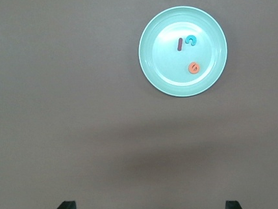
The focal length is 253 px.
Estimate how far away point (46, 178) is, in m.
0.64
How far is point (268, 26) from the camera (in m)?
0.58
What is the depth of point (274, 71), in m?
0.60
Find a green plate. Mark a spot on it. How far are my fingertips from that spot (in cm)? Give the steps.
Where the fingertips would meet: pixel (151, 206), depth: about 16.4 cm
Green plate: pixel (159, 69), depth: about 58.4 cm
Forward = object depth - fingertip depth = 58.4 - 16.4 = 42.0 cm
Right of the fingertips: about -0.9 cm
Down from the fingertips: about -15.8 cm
Distance = sqrt(forward^2 + right^2 + down^2) = sqrt(42.0^2 + (-0.9)^2 + (-15.8)^2) = 44.9 cm
